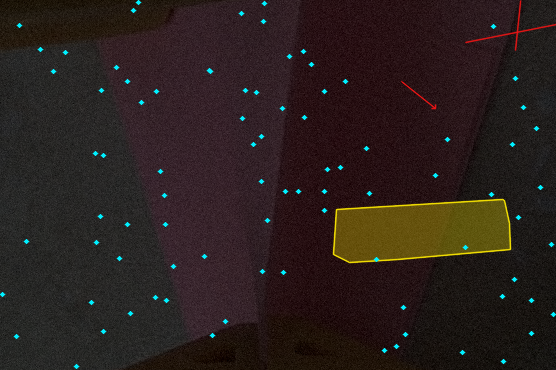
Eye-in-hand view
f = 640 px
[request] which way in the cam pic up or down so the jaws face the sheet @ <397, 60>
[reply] up
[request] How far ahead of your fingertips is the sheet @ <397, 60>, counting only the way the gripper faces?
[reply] 10 mm
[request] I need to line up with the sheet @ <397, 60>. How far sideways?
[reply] 17 mm to the right
